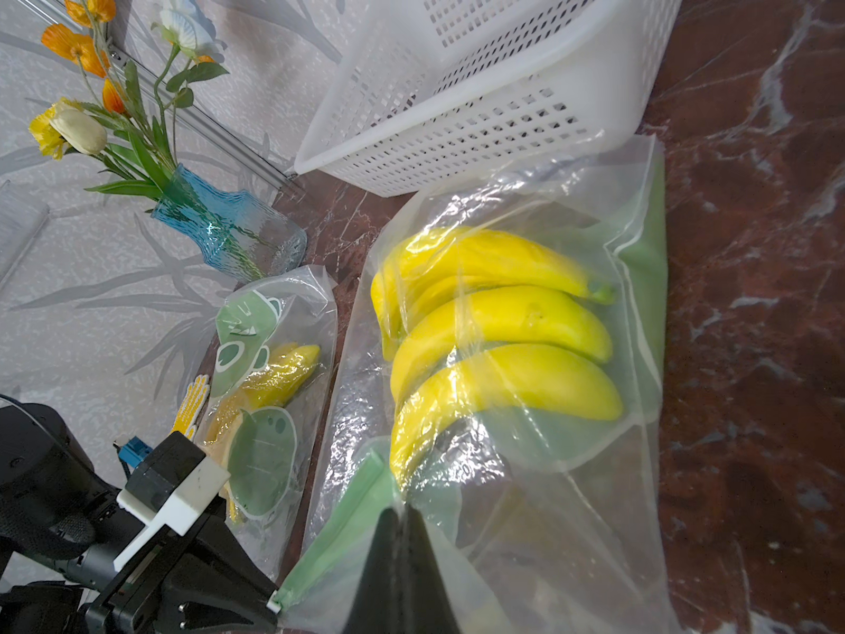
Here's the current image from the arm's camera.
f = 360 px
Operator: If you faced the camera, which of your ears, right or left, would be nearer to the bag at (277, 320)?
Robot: right
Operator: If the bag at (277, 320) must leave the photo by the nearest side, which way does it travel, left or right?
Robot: left
